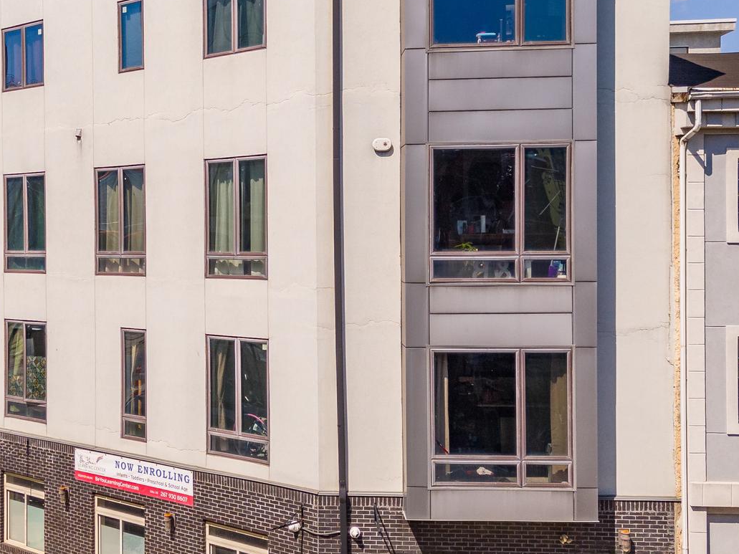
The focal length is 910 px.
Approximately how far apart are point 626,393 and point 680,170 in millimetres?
3799

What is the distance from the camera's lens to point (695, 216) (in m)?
15.8

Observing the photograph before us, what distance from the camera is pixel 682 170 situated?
15797mm

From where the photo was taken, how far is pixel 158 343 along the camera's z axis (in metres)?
17.5

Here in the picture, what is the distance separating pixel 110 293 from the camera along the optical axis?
18202 millimetres

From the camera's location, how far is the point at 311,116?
1539cm

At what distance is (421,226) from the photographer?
1512 cm

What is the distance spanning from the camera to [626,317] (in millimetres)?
15954

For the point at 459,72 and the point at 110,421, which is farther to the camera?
the point at 110,421

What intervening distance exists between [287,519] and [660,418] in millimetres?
6464

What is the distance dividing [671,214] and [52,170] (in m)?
12.3

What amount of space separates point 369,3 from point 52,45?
7637mm

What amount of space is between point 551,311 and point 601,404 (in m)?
2.00

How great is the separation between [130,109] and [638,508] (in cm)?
1177

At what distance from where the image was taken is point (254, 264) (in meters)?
16.3

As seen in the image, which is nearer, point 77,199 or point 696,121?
point 696,121

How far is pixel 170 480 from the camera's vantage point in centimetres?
1731

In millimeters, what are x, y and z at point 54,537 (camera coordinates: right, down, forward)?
(-6850, 5705, 19190)

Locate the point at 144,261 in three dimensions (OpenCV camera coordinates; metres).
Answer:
(-4.49, -0.30, 17.68)

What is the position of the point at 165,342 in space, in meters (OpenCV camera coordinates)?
(-3.99, 1.28, 17.40)
